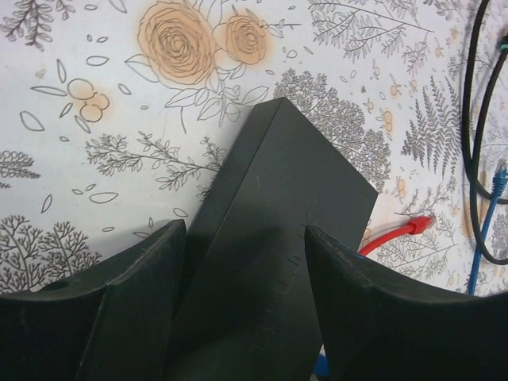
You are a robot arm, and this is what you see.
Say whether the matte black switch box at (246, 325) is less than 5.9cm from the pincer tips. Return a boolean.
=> true
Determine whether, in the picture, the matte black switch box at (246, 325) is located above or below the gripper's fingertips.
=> below
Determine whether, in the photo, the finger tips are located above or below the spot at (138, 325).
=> above
